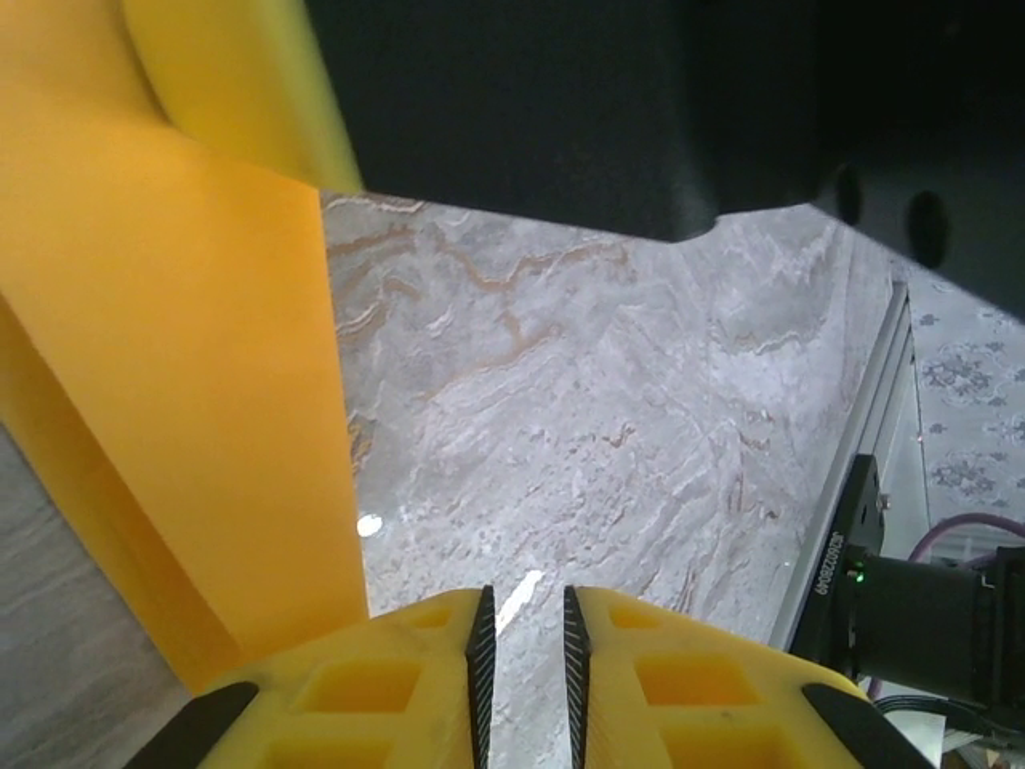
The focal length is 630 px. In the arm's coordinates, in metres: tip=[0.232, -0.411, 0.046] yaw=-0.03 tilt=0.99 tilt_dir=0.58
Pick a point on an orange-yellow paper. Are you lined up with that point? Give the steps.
Orange-yellow paper: pixel (172, 407)
Going straight down, the gripper lands at: (394, 586)
Gap right in the image ~ -0.040 m
Gap up in the image ~ 0.032 m
Image right, in the arm's axes = (cos(yaw), sin(yaw)) = (cos(-0.03), sin(-0.03)) = (1.000, -0.030)
Image up, in the arm's axes = (-sin(yaw), cos(yaw)) = (0.030, 1.000)
Move = gap right * image right + gap up * image up = -0.040 * (1.000, -0.030) + 0.032 * (0.030, 1.000) = (-0.039, 0.033) m
Goal = tip + move = (0.232, -0.411) + (-0.039, 0.033) = (0.193, -0.378) m
Distance to move = sqrt((-0.039)**2 + 0.033**2) = 0.051 m
Lined up (within 0.02 m)? 0.051 >= 0.02, so no
